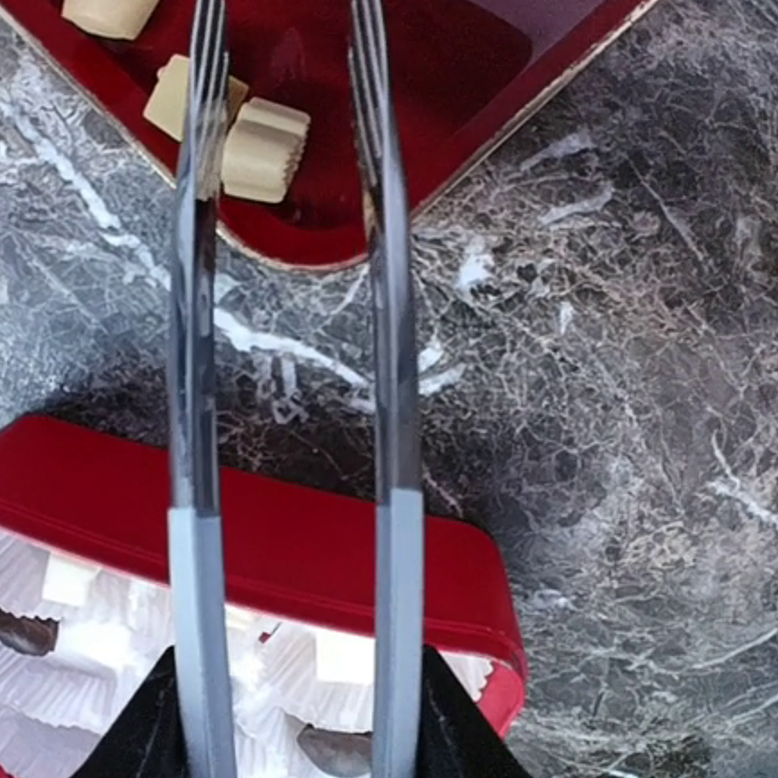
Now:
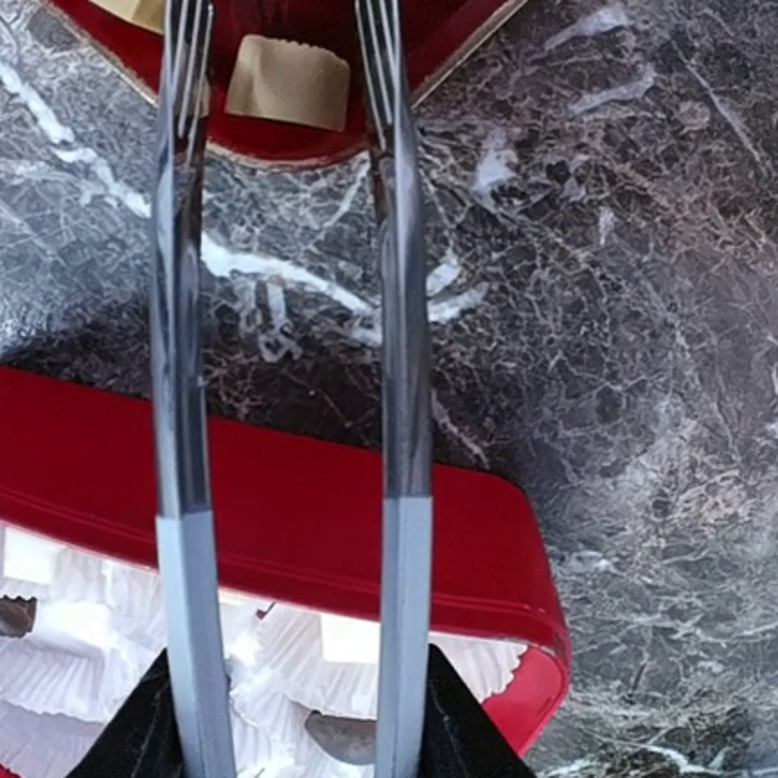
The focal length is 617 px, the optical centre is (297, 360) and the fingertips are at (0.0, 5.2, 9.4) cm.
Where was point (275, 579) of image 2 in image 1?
[278, 600]
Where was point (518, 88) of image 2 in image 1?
[496, 203]
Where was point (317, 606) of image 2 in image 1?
[314, 622]
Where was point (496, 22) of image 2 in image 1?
[491, 146]
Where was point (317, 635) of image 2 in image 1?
[312, 657]
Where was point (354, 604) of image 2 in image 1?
[348, 622]
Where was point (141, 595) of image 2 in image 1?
[159, 618]
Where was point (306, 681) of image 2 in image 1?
[301, 698]
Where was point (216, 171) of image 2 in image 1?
[243, 264]
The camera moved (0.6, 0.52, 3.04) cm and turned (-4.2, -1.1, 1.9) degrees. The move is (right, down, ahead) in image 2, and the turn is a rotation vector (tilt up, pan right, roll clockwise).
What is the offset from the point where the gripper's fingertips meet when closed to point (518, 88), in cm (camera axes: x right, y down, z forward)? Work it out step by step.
In image 1: (496, 203)
Lens distortion: too large to triangulate
Estimated depth: about 12.5 cm
Right of the camera: about 5.0 cm
Down from the camera: about -6.2 cm
From the fingertips = (right, down, depth) - fingertips = (5.0, -6.2, 12.5) - (0.0, 5.2, 9.4) = (5.0, -11.4, 3.1) cm
Between the fingers? no
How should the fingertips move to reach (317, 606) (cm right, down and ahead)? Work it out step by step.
In image 1: (314, 622)
Lens distortion: too large to triangulate
Estimated depth: about 11.0 cm
Right of the camera: about 0.4 cm
Down from the camera: about 4.6 cm
From the fingertips = (right, down, depth) - fingertips = (0.4, 4.6, 11.0) - (0.0, 5.2, 9.4) = (0.4, -0.6, 1.6) cm
Between the fingers? no
